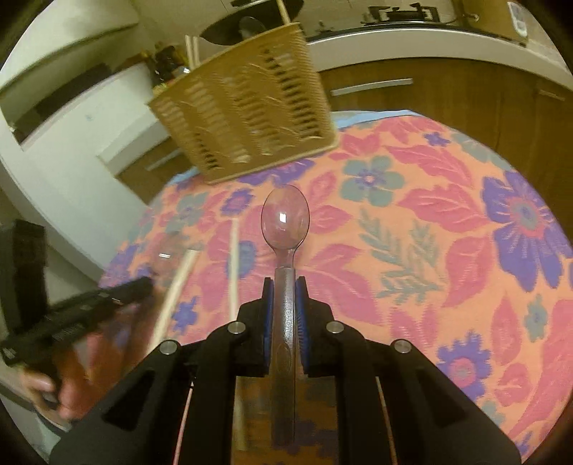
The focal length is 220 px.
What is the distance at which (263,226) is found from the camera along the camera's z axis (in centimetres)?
15.0

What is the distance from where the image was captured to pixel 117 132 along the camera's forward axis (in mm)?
499

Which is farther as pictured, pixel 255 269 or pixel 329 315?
pixel 255 269

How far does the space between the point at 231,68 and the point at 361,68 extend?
0.230 meters

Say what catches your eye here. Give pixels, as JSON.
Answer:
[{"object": "clear spoon", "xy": [285, 218]}]

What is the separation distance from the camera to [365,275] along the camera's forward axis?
13.6cm

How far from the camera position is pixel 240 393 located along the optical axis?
116 mm

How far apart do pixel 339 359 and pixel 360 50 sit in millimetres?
373

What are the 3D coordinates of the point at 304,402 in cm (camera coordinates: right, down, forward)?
(1.1, 10.0, 10.1)

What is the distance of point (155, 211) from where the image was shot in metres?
0.315

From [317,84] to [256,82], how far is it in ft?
0.190

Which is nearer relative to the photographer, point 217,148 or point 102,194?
point 217,148

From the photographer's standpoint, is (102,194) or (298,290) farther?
(102,194)

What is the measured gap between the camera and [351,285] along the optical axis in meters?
0.136

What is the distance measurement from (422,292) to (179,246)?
0.788 ft

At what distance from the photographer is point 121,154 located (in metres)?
0.437

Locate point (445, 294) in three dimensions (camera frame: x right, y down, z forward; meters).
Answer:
(0.099, 0.038, 0.106)

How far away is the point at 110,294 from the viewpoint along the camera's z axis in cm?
13.1
